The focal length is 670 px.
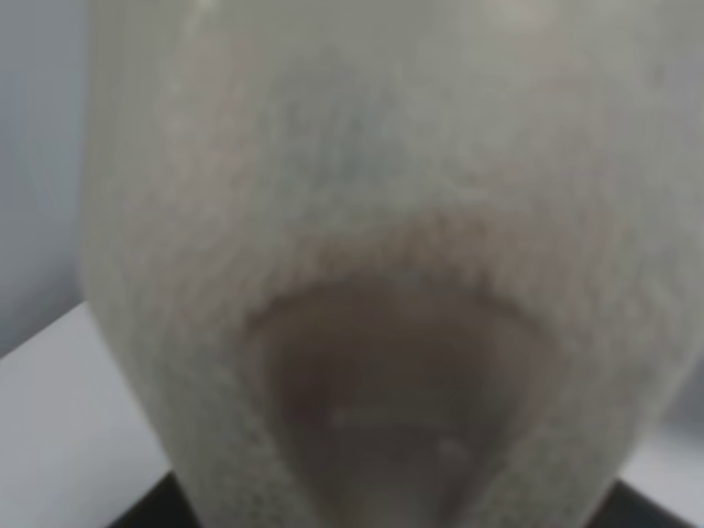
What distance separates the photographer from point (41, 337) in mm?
365

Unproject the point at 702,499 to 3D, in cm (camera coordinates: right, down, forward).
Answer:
(12.2, 8.3, 23.3)

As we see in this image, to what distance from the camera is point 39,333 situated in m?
0.37

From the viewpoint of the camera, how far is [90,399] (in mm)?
331

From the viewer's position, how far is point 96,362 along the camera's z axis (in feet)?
1.13

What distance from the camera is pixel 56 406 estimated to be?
337 mm

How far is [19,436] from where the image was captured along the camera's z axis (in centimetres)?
33.5

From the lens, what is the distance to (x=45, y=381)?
34.8cm

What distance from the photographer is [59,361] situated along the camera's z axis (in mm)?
352

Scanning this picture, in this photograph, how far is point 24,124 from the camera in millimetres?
414
